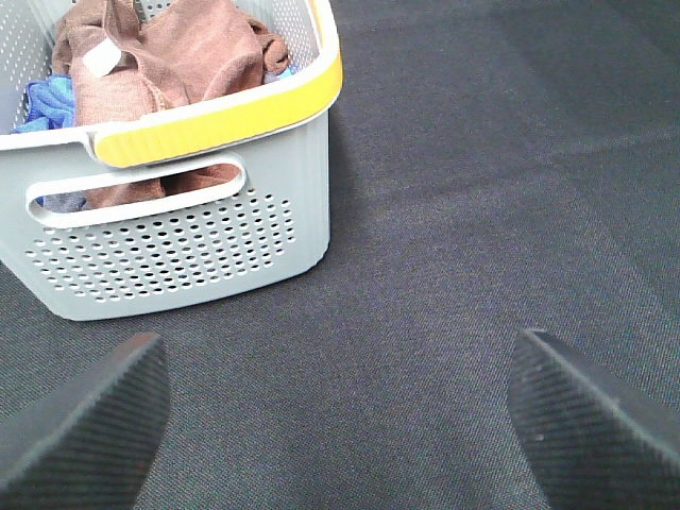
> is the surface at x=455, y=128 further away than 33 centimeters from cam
yes
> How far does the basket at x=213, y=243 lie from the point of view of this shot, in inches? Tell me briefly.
Looking through the camera, the basket at x=213, y=243 is about 14.4 inches away.
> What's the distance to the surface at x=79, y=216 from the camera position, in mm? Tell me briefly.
Measured from the camera, the surface at x=79, y=216 is 320 millimeters away.
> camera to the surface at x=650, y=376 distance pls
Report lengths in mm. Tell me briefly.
From the lens, the surface at x=650, y=376 is about 375 millimeters away.
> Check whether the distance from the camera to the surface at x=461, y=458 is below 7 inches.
no
